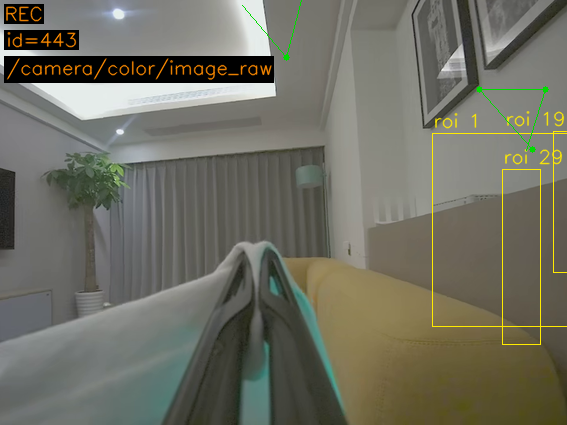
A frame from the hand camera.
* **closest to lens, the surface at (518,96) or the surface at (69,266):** The surface at (518,96)
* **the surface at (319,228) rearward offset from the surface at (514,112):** 2.89 m
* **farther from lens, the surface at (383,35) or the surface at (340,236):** The surface at (340,236)
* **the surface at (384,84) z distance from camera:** 1.97 m
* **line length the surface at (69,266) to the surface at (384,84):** 3.58 m
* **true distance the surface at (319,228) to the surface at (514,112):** 2.95 m
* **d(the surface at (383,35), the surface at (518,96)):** 1.33 m
